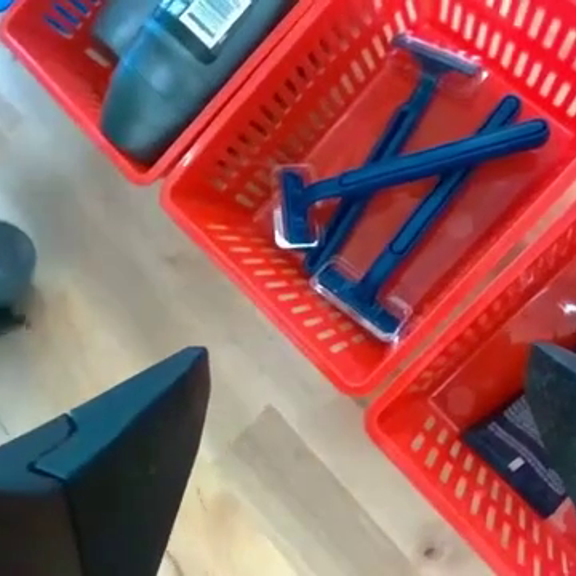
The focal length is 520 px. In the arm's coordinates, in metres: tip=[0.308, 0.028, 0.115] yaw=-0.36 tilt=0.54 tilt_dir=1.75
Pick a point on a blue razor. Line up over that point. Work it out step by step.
Blue razor: pixel (352, 295)
Where the gripper would land: (422, 361)
Error right in the image ≈ -0.037 m
Error up in the image ≈ 0.028 m
Image right, in the arm's axes = (cos(yaw), sin(yaw)) = (cos(-0.36), sin(-0.36)) = (0.936, -0.352)
Image up, in the arm's axes = (-sin(yaw), cos(yaw)) = (0.352, 0.936)
Move = error right * image right + error up * image up = -0.037 * (0.936, -0.352) + 0.028 * (0.352, 0.936) = (-0.025, 0.039) m
New position = tip + move = (0.308, 0.028) + (-0.025, 0.039) = (0.283, 0.067) m
Length of the move = sqrt((-0.025)^2 + 0.039^2) = 0.046 m
Already lined up (within 0.02 m)? 0.046 >= 0.02, so no
